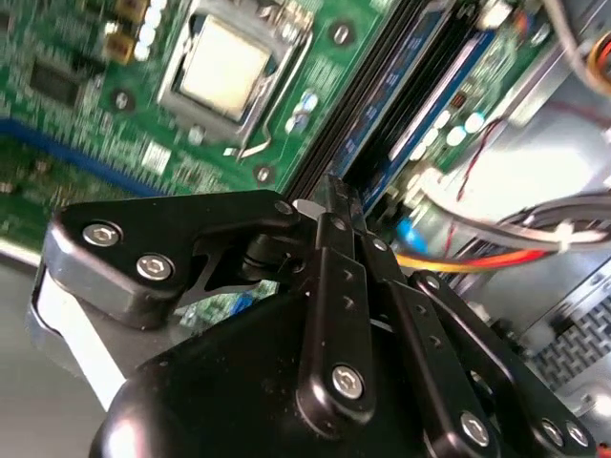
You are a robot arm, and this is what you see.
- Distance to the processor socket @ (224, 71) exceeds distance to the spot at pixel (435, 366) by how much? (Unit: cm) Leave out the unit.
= 8.5
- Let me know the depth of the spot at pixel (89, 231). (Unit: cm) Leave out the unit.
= 7.6
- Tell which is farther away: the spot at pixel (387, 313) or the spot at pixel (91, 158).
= spot at pixel (91, 158)
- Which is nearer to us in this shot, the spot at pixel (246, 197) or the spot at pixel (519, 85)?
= spot at pixel (246, 197)
